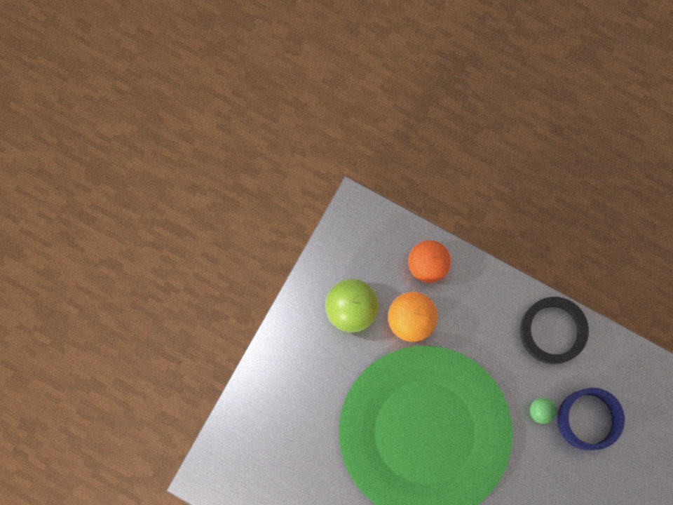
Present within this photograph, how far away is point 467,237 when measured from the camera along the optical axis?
2670 mm

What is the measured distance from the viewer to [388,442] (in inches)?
72.98

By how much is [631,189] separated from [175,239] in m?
1.018

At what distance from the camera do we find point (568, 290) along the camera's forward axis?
265.1 cm

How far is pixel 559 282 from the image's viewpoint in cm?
265.4

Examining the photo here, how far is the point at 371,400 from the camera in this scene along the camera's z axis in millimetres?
1859

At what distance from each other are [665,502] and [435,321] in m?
0.446

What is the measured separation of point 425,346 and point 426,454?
0.537 ft

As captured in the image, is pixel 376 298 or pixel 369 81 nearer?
pixel 376 298

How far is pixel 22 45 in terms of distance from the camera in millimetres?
2741

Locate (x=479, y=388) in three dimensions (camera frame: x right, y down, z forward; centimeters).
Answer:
(22.1, 20.9, 186.1)

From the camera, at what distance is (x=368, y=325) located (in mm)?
1844

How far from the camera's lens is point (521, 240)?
105.10 inches

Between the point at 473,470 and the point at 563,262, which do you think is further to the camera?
the point at 563,262

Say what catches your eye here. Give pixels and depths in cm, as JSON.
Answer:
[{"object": "ball", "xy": [542, 410], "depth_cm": 182.8}]

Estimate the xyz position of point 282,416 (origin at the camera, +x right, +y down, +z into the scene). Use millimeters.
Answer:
(-84, 252, 1864)

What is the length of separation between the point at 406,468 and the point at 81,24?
1.415 metres
